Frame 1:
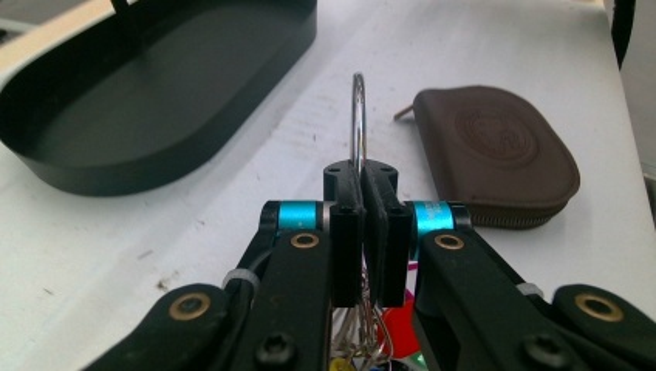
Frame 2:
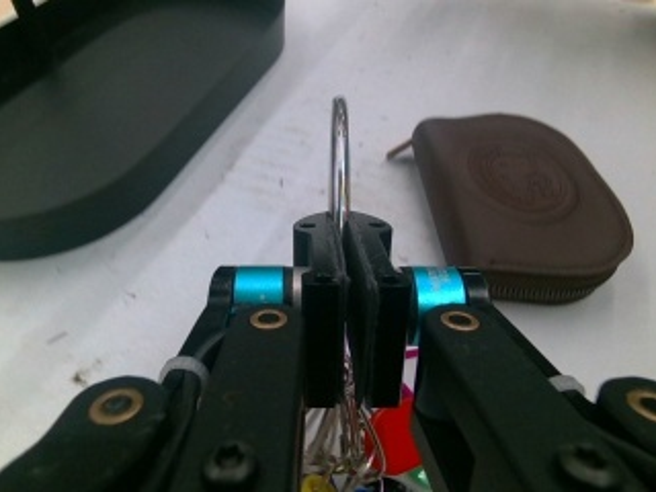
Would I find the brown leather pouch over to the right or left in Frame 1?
Right
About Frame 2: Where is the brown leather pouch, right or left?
Right
